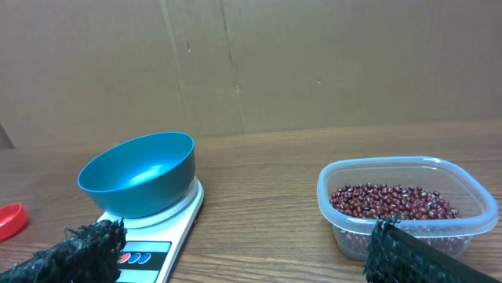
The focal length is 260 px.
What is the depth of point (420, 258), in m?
0.069
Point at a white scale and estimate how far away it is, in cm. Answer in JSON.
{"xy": [158, 232], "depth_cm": 34.0}
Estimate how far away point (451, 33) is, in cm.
47.9
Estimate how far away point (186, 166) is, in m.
0.352
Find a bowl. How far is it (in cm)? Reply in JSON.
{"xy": [128, 170], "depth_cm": 43.7}
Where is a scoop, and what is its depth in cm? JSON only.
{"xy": [12, 212], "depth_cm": 43.3}
